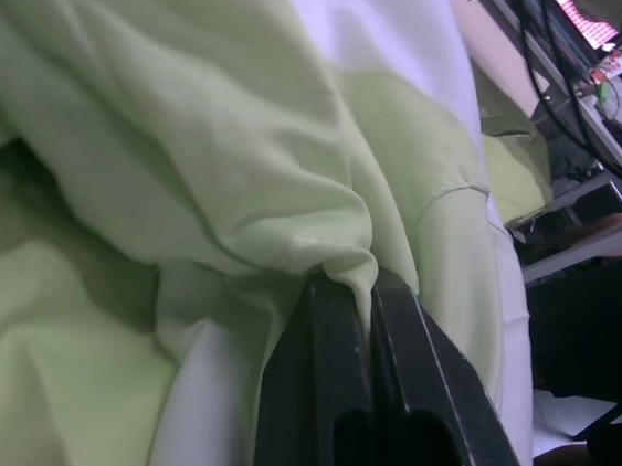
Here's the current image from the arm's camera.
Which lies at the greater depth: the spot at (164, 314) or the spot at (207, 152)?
spot at (164, 314)
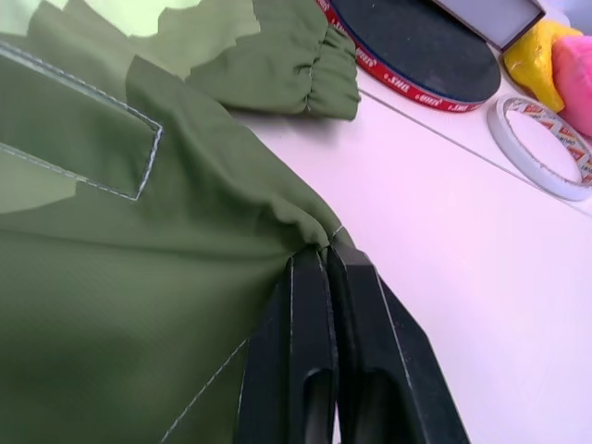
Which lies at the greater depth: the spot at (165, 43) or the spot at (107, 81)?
spot at (165, 43)
